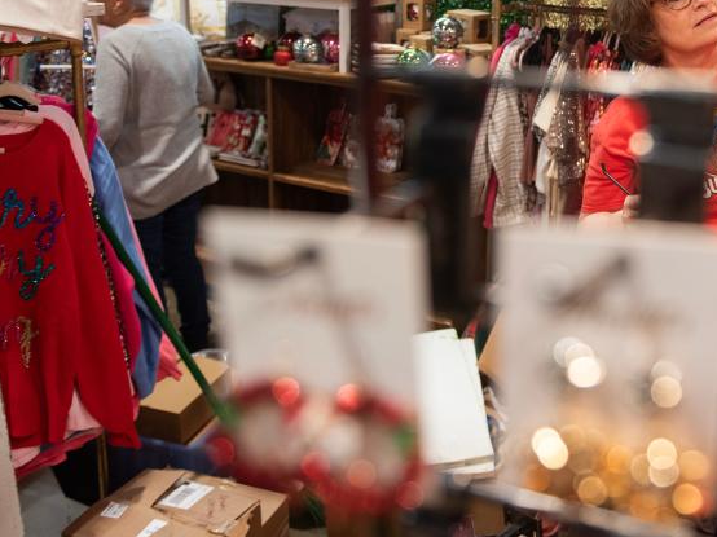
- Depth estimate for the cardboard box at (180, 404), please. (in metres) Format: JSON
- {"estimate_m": 3.29}
